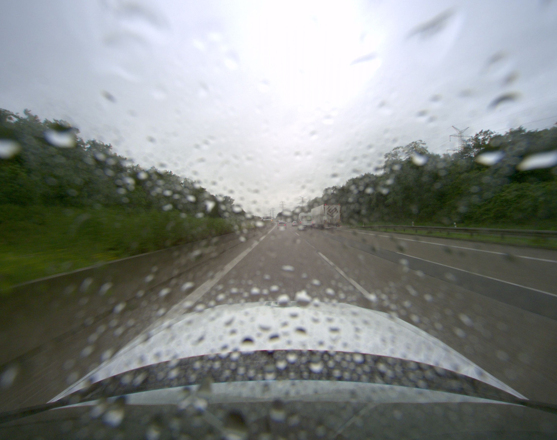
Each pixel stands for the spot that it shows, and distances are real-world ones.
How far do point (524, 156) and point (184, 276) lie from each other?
4956 centimetres

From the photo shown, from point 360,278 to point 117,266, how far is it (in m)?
5.50

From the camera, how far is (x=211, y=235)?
32.5ft

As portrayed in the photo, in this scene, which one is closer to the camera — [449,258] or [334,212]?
[449,258]

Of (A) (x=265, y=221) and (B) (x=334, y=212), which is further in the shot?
(A) (x=265, y=221)

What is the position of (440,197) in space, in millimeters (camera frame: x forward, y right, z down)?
(35179, 26990, -3690)

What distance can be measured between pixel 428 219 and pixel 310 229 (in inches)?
880

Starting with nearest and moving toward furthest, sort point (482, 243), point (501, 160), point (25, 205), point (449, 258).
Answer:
point (449, 258) → point (482, 243) → point (25, 205) → point (501, 160)

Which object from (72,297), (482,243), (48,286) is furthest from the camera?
(482,243)

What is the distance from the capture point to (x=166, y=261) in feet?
18.9

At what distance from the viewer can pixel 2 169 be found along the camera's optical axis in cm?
2649

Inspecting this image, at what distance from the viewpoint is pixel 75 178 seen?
34.2 m

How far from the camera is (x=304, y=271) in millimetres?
6354

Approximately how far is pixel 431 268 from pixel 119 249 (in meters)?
8.73

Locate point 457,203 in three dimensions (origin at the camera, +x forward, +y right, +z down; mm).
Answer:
(32562, 27462, -2525)

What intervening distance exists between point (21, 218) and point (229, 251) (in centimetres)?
2865

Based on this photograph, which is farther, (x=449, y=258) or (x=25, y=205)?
(x=25, y=205)

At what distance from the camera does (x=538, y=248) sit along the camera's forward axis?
977 cm

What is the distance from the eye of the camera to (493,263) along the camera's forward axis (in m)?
7.04

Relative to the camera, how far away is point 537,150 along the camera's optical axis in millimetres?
30925

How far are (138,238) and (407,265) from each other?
26.0 ft

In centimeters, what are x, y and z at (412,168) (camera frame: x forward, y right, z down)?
(3881, 2447, -927)

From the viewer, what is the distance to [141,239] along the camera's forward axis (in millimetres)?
5384
